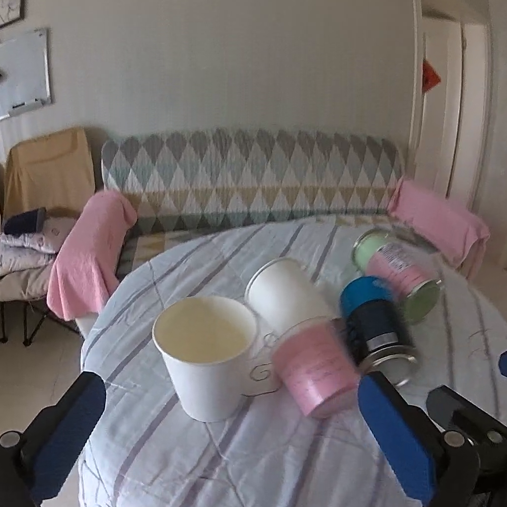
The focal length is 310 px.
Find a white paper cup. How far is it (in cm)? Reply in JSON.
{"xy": [204, 338], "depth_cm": 20.6}
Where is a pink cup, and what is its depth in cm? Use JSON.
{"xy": [312, 361], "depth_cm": 22.5}
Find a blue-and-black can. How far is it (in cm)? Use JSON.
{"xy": [378, 336], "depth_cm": 23.9}
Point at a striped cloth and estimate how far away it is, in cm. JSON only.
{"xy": [270, 504], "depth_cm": 17.4}
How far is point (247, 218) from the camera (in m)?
1.406
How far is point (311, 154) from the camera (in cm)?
136.3
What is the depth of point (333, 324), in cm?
25.9
